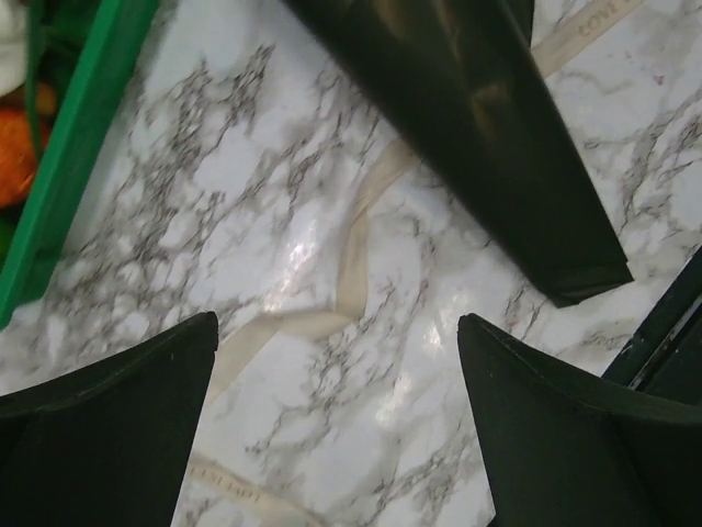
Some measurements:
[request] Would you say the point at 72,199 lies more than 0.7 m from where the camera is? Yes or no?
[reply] No.
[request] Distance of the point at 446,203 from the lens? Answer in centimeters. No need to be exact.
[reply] Maybe 35 cm.
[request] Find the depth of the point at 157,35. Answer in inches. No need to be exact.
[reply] Estimated at 13 in.
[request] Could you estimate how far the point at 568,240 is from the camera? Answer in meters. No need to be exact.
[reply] It's roughly 0.32 m from the lens.
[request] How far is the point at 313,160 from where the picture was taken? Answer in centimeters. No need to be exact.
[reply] Estimated at 35 cm.
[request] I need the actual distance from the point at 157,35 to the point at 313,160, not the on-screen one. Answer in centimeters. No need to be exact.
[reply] approx 16 cm
